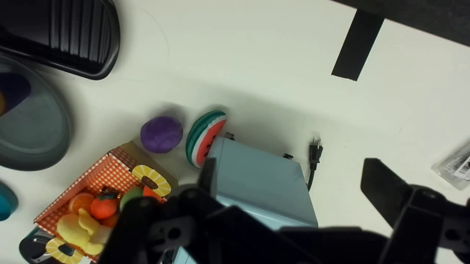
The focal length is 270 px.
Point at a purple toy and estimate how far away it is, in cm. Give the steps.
Pixel: (161, 134)
Endpoints: (140, 134), (182, 134)
Size in the image = 182 − 140 = 42 px
Physical size ≈ 8.0 cm
Distance = focal length × physical size / size in the image = 270 × 8.0 / 42 = 51.4 cm
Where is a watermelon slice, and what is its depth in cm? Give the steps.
Pixel: (205, 138)
Endpoints: (188, 161), (216, 110)
Size in the image = √((216 − 188)² + (161 − 110)²) = 58 px
Physical size ≈ 11.9 cm
Distance = focal length × physical size / size in the image = 270 × 11.9 / 58 = 55.4 cm
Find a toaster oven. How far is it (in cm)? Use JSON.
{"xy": [260, 175], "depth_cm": 45.2}
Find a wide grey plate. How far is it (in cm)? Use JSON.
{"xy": [32, 128], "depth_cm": 56.5}
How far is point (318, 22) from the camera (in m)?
0.459
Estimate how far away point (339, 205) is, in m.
0.636
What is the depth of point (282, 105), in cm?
52.9
